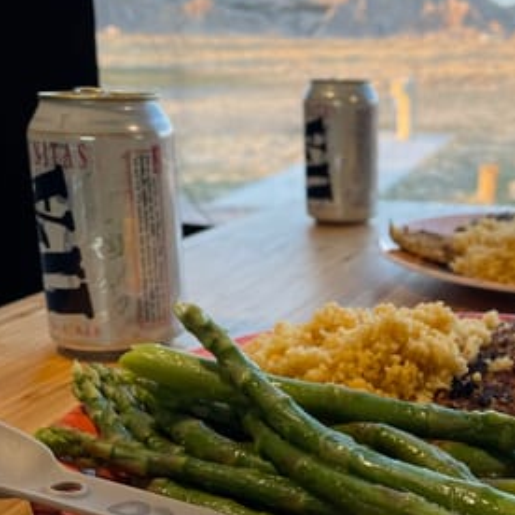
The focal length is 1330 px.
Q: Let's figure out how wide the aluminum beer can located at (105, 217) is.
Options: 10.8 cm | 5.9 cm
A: 5.9 cm
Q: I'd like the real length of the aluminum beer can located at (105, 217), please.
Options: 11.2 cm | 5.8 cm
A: 11.2 cm
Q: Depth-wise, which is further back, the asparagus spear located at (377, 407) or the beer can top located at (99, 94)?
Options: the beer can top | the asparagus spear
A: the beer can top
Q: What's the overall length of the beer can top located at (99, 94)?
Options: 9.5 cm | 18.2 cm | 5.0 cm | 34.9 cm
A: 5.0 cm
